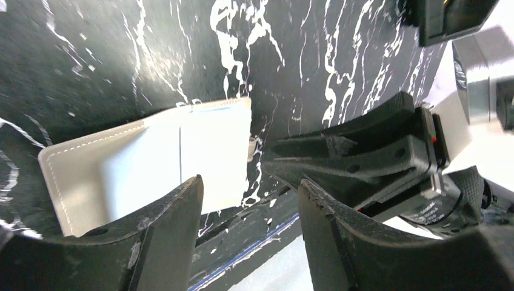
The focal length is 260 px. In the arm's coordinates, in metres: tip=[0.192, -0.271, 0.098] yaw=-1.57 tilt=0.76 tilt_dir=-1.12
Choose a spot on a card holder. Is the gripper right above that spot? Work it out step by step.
Card holder: at (111, 170)
Spot straight below the gripper: (180, 127)
Gap right in the image ≈ -0.054 m
Gap up in the image ≈ -0.016 m
Image right, in the arm's axes = (cos(yaw), sin(yaw)) = (cos(-1.57), sin(-1.57)) = (0.001, -1.000)
Image up, in the arm's axes = (-sin(yaw), cos(yaw)) = (1.000, 0.001)
Move = gap right · image right + gap up · image up = -0.054 · (0.001, -1.000) + (-0.016) · (1.000, 0.001) = (-0.016, 0.054) m
New position = tip + move = (0.192, -0.271) + (-0.016, 0.054) = (0.176, -0.217) m
Distance to move = √((-0.016)² + 0.054²) = 0.056 m
Lined up (within 0.02 m)? 0.056 ≥ 0.02, so no
